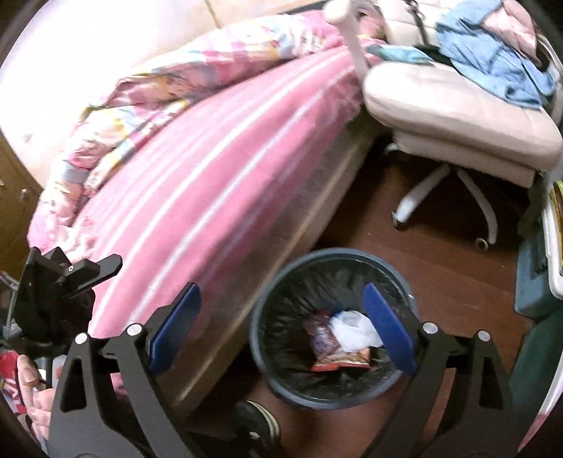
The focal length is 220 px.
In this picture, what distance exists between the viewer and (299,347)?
43.6 centimetres

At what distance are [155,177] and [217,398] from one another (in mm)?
681

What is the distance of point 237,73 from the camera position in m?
0.684

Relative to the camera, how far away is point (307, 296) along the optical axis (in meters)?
0.443

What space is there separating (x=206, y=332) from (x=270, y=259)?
202 millimetres

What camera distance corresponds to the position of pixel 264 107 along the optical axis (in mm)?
402

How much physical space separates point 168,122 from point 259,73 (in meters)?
0.402

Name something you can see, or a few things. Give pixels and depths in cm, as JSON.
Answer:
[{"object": "dark wrapper", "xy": [318, 335], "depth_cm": 47.6}, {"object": "orange-red packet", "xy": [341, 363], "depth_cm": 39.4}]

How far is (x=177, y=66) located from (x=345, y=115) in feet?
2.019

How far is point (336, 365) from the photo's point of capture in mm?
394

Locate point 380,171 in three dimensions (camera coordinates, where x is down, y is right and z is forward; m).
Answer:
(-0.234, 0.419, 0.837)

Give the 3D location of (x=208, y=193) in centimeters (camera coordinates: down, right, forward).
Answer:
(-5.5, -12.2, 34.1)

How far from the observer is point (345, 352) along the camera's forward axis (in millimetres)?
415

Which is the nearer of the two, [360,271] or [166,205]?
[166,205]

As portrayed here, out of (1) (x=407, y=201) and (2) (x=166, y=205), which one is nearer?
(2) (x=166, y=205)

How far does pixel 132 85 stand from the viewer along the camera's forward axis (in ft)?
1.784

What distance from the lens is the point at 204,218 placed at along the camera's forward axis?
332mm

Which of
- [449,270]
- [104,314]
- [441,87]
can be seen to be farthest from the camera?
[449,270]
